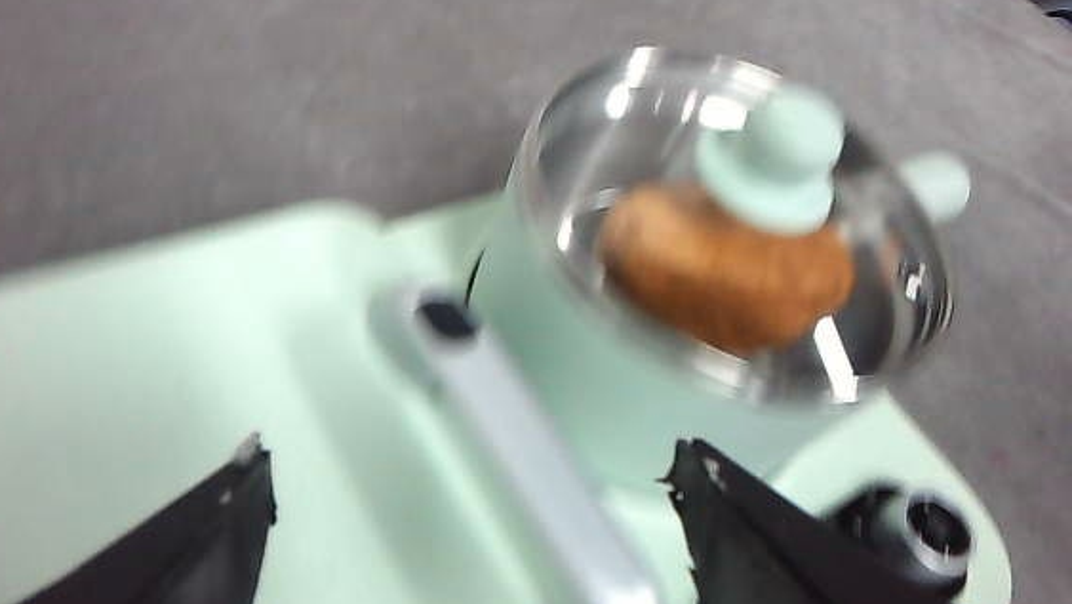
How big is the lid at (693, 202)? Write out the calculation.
Physical span: about 15.5 cm
Edge pixels: (533, 124), (943, 326)
Span in pixels = sqrt((943 - 533)^2 + (326 - 124)^2) = 457 px
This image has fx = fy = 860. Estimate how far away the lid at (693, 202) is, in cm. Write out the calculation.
Distance from the camera = focal length * physical span / span in pixels = 860 * 15.5 / 457 = 29.2 cm
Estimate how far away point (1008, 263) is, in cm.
55.9
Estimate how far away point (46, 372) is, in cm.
26.6
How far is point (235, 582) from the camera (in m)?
0.107
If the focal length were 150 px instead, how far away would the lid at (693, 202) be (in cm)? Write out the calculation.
Distance from the camera = focal length * physical span / span in pixels = 150 * 15.5 / 457 = 5.1 cm
